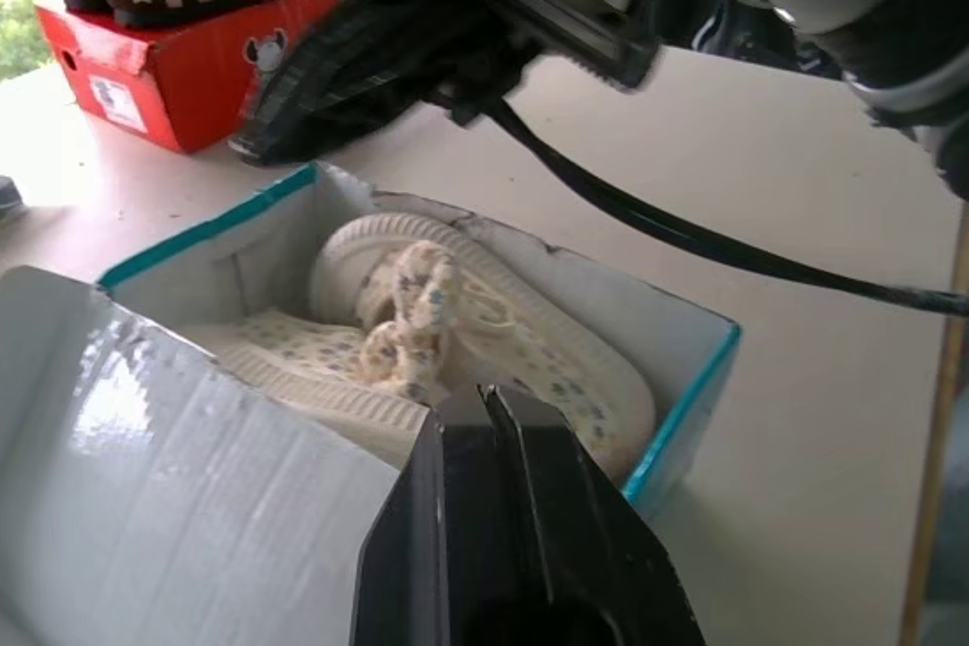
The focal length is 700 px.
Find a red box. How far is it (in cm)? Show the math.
Location: (179, 87)
Endpoints: (187, 25), (193, 151)
Size in the image = sqrt((193 - 187)^2 + (151 - 25)^2) = 126 px
True size: about 8.8 cm
Distance = focal length * true size / size in the image = 700 * 8.8 / 126 = 48.9 cm
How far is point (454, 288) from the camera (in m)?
0.254
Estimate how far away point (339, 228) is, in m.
0.341
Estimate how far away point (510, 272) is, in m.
0.295
